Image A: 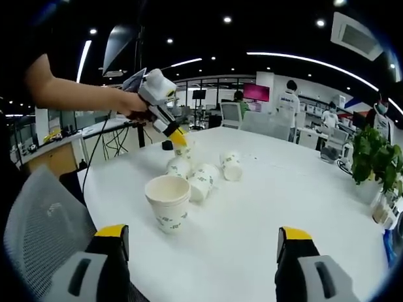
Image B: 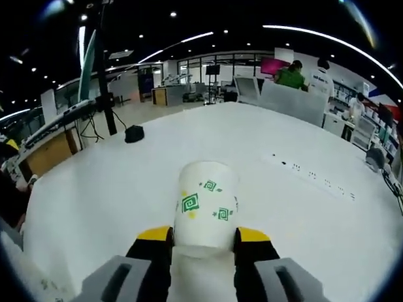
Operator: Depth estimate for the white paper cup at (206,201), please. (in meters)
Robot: Around 0.100 m
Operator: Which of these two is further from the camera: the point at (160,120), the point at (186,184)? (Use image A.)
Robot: The point at (160,120)
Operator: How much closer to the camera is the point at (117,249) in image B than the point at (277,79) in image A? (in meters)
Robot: 3.928 m
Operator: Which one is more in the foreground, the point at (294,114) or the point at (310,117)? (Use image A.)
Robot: The point at (294,114)
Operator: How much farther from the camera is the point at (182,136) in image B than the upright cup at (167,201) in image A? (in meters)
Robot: 0.194 m
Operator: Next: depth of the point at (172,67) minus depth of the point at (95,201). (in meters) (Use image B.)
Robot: Around 5.069 m
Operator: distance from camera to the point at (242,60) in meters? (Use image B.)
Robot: Around 4.280 m
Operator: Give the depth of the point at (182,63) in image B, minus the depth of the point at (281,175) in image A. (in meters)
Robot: 4.751 m
